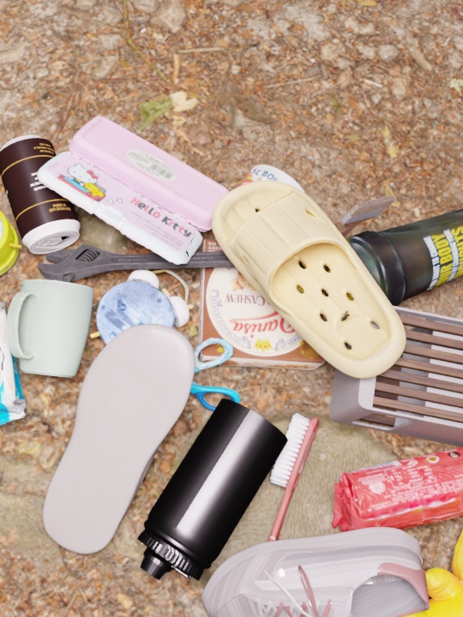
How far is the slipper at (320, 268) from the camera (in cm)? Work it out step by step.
Edges: (235, 188), (389, 368)
True span across the view ≈ 24.7 cm
Span in pixels = √((389 − 235)² + (368 − 188)²) = 237 px
Focal length ≈ 790 px
Distance from the camera = focal length × true span / span in pixels = 790 × 24.7 / 237 = 82.3 cm
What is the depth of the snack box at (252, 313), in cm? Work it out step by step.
Edges: (202, 269), (299, 369)
True span across the view ≈ 16.4 cm
Span in pixels = √((299 − 202)² + (369 − 269)²) = 139 px
Distance from the camera = focal length × true span / span in pixels = 790 × 16.4 / 139 = 93.2 cm
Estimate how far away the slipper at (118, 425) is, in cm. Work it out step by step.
Edges: (169, 327), (52, 540)
True span across the view ≈ 27.0 cm
Span in pixels = √((169 − 52)² + (540 − 327)²) = 243 px
Distance from the camera = focal length × true span / span in pixels = 790 × 27.0 / 243 = 87.8 cm
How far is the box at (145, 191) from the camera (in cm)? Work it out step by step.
Edges: (51, 158), (198, 248)
True span across the view ≈ 20.2 cm
Span in pixels = √((198 − 51)² + (248 − 158)²) = 172 px
Distance from the camera = focal length × true span / span in pixels = 790 × 20.2 / 172 = 92.8 cm
